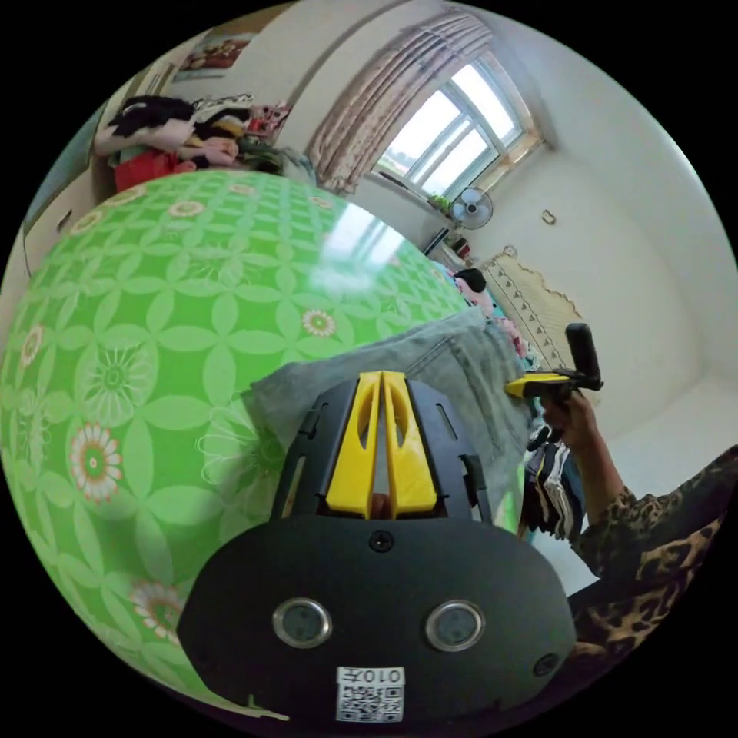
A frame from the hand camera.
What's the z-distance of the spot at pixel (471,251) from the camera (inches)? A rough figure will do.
about 102 inches
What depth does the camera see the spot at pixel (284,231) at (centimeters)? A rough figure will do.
about 33 centimeters
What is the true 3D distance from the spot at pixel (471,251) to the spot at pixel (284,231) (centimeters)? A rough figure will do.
about 313 centimeters
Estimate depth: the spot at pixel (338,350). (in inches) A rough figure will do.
about 10 inches
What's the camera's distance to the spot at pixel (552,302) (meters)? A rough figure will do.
about 1.99 meters
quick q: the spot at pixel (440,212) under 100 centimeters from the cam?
no
